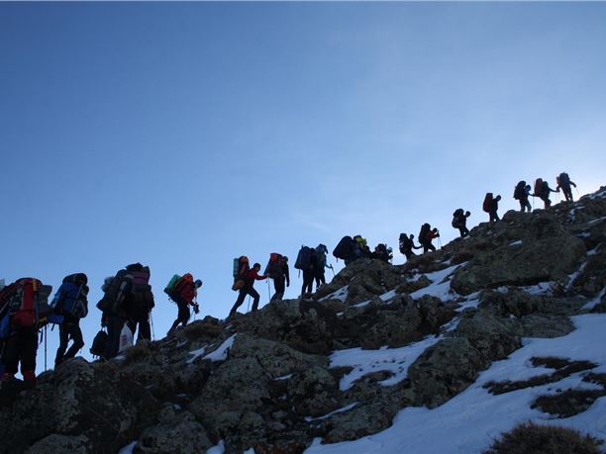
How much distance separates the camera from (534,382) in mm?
6840

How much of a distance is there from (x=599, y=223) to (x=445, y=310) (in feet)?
25.7

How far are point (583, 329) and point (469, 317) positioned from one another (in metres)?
2.09

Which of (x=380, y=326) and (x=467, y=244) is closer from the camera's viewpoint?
(x=380, y=326)

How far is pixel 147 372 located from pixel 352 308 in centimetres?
630

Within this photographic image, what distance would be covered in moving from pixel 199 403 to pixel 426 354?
173 inches

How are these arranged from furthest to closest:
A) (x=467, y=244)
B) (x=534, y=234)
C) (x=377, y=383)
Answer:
(x=467, y=244)
(x=534, y=234)
(x=377, y=383)

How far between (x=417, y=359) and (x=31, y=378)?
7.01 metres

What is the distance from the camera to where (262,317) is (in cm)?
1247

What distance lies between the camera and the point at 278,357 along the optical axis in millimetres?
10000

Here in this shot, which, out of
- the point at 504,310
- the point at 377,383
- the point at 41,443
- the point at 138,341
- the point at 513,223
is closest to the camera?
the point at 41,443

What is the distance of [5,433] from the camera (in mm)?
7405

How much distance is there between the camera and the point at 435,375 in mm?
7757

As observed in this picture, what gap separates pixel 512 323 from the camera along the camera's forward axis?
9530 mm

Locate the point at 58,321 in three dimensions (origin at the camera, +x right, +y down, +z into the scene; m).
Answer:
(-5.49, 2.14, 10.27)

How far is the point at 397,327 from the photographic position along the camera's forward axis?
35.8ft

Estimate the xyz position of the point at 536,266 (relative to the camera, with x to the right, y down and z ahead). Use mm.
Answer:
(6719, 1144, 12936)

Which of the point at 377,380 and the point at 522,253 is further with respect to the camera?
the point at 522,253

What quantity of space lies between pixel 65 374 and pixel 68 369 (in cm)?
10

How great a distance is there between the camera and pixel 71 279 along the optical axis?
10.7 meters

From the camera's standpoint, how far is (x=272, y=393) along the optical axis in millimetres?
8899

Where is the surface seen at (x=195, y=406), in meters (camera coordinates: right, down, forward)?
(-2.02, 3.37, 8.53)

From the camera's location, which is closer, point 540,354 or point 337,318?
point 540,354
